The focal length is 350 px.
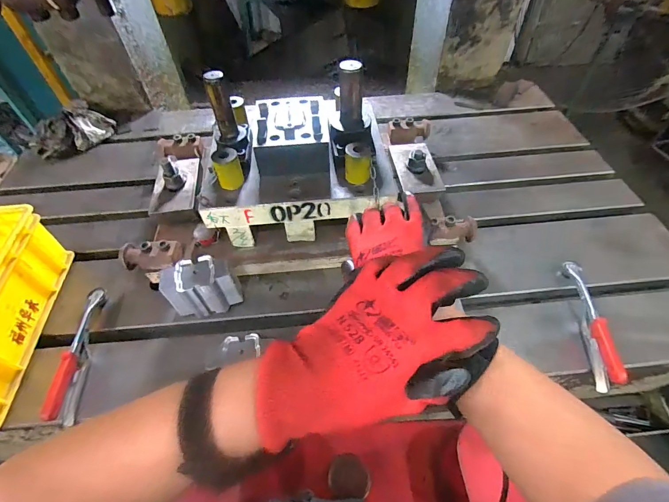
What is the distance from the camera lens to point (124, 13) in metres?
0.970

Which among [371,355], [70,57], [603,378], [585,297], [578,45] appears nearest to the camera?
[371,355]

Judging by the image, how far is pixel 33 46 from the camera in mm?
1165

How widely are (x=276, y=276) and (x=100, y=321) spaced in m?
0.306

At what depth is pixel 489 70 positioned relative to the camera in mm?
1079

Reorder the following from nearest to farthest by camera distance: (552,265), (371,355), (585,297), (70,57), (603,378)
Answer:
(371,355), (603,378), (585,297), (552,265), (70,57)

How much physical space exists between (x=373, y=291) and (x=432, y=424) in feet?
1.367

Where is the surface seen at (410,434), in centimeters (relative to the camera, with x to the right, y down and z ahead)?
(12.1, 29.1, 54.6)

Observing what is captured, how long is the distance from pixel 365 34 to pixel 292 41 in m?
0.435

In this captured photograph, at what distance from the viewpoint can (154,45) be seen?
1134 millimetres

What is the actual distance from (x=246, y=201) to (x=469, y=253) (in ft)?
1.341

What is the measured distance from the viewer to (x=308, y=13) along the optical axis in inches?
80.16

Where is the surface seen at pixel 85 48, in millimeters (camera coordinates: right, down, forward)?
(-666, -541, 947)

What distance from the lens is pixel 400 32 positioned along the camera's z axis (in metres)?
1.971

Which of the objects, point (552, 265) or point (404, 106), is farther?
point (404, 106)

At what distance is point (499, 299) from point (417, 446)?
27.4 centimetres

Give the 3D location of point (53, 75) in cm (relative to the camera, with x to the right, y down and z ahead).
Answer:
(-98.8, -61.4, 124.5)

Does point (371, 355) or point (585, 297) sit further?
point (585, 297)

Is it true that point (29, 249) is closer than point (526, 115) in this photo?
Yes

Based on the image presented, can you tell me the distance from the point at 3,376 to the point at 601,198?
3.798 feet

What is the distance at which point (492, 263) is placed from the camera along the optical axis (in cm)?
63.8

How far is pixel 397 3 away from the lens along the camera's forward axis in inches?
74.24

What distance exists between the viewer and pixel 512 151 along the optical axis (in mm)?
911
